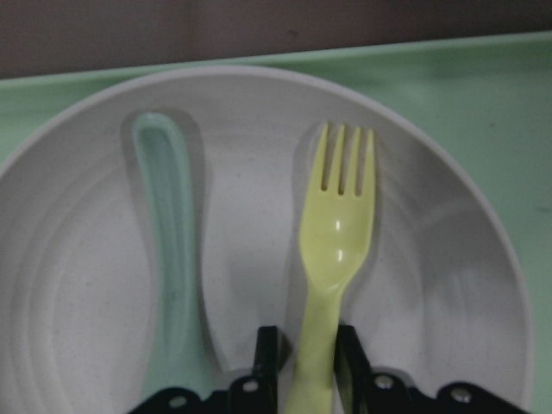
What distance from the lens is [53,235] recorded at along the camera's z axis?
14.4 cm

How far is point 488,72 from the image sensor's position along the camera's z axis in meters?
0.145

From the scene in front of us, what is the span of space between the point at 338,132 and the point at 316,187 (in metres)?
0.020

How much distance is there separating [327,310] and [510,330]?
0.208ft

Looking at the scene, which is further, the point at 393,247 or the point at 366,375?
the point at 393,247

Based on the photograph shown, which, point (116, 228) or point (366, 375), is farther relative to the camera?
point (116, 228)

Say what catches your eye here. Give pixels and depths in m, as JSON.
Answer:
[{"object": "plate", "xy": [432, 258], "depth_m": 0.147}, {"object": "fork", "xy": [335, 251], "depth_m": 0.141}]

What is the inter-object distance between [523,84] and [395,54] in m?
0.049

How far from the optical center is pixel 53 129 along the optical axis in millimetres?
123

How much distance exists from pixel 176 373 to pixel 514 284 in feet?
0.414

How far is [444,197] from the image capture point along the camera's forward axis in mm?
139

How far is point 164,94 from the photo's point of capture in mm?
124

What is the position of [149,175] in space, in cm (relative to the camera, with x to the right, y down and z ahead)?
(-4.6, -1.0, 13.9)

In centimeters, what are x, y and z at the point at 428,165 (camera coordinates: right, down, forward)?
(5.0, -1.3, 13.5)

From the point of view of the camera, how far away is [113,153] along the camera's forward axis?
13.6cm

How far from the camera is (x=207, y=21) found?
0.476 feet

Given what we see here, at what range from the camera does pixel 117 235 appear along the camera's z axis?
149 millimetres

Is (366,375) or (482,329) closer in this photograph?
(366,375)
